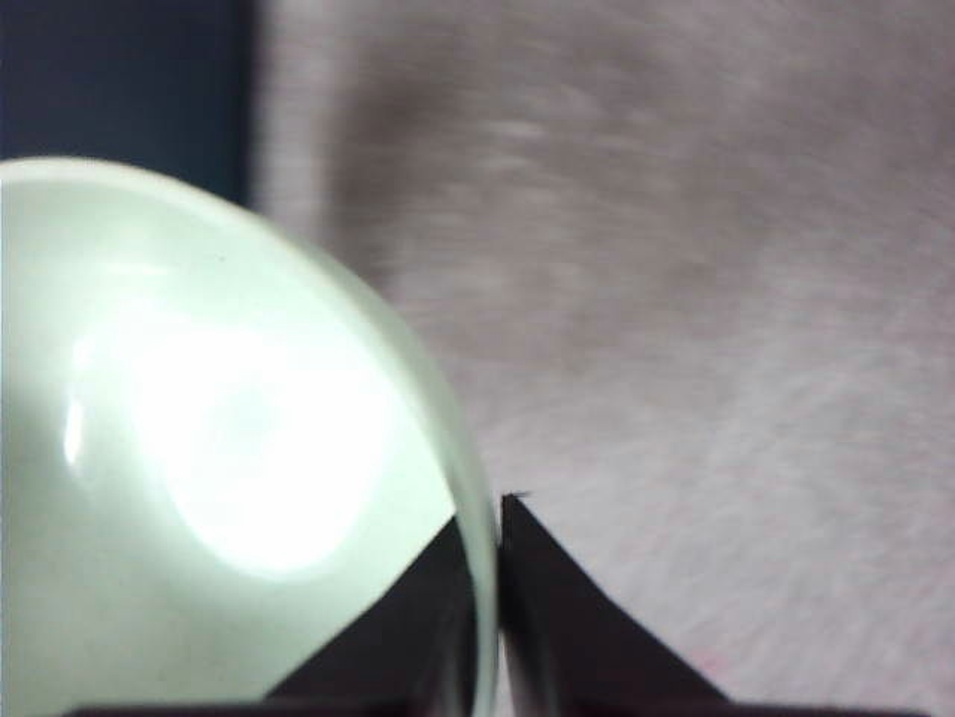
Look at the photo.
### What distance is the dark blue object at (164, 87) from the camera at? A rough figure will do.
22 centimetres

